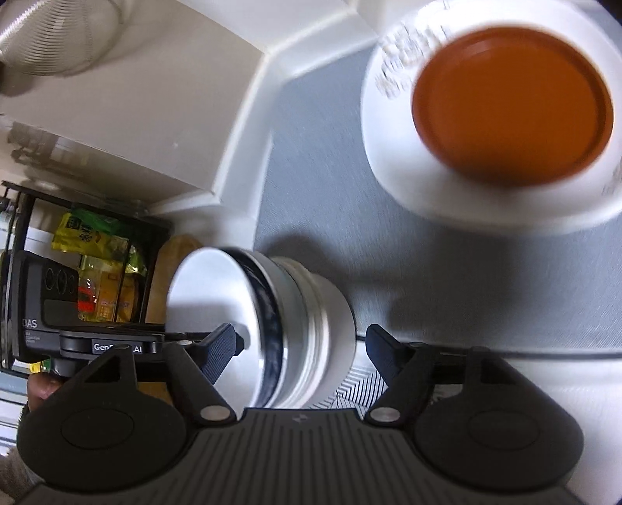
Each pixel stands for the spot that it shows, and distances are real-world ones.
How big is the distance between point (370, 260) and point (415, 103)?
0.127m

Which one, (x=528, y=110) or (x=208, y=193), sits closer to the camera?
(x=528, y=110)

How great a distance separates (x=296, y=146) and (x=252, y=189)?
7.6cm

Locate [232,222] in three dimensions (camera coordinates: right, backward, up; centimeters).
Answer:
(-9.4, -36.7, 5.3)

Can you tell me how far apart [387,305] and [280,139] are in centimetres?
22.7

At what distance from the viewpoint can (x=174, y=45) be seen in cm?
24.2

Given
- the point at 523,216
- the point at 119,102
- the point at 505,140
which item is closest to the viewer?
the point at 523,216

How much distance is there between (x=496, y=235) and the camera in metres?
0.153

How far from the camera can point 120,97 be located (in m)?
0.217

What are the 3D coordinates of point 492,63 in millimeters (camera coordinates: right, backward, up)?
(144, -147, 153)

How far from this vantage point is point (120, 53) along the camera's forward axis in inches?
7.90

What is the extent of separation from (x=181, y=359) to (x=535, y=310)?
177 mm

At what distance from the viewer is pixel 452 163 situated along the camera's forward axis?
16.1 cm

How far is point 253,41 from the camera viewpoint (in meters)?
0.307

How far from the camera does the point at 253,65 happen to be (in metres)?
0.323

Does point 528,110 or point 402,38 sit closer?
point 528,110

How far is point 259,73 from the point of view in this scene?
32.5 centimetres
